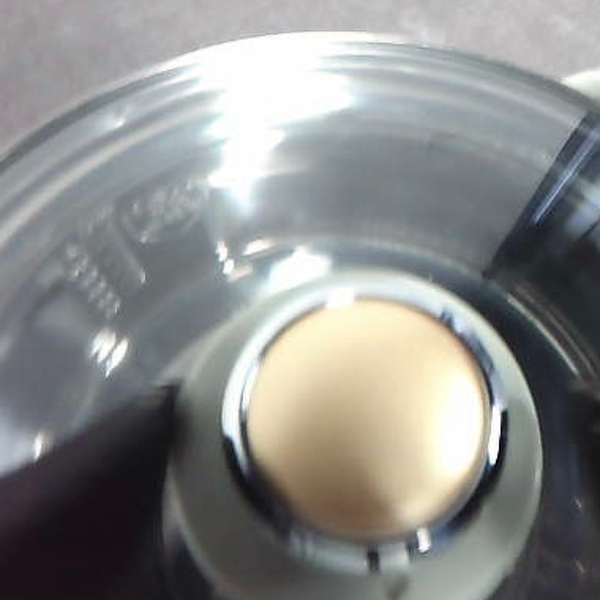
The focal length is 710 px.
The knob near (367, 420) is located 1.5 cm from the end effector's fingertips.
